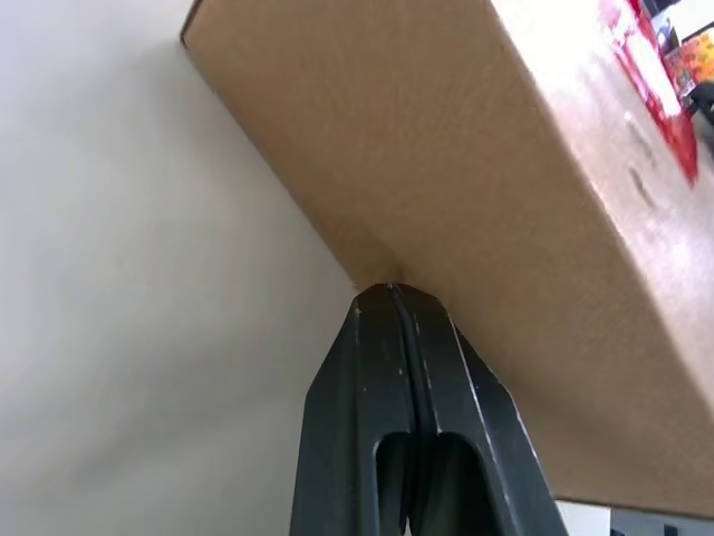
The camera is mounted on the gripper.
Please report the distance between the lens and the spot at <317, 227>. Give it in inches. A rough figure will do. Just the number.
4
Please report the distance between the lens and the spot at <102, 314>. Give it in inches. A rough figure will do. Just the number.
3
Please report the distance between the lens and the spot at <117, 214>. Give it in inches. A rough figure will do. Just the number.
3
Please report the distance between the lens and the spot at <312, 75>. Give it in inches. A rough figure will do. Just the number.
3
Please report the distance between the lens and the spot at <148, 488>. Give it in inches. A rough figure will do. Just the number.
3
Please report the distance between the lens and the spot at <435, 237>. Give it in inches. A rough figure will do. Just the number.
3
